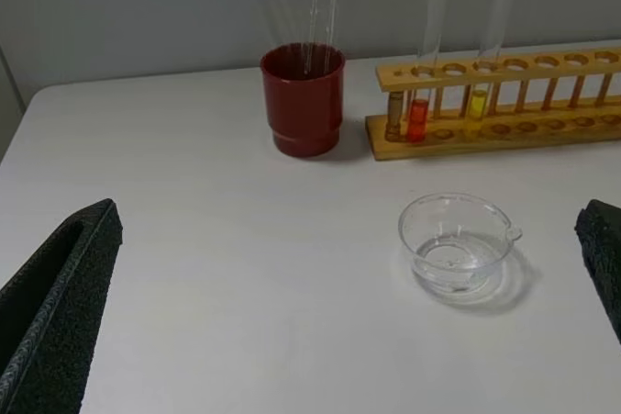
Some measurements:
Question: Find the true width of the dark red cup at (304, 94).
Answer: 2.8 inches

Question: How long is the dark red cup at (304, 94) physically?
Answer: 4.2 inches

Question: The dark red cup at (304, 94) is how far from the camera?
Answer: 21.3 inches

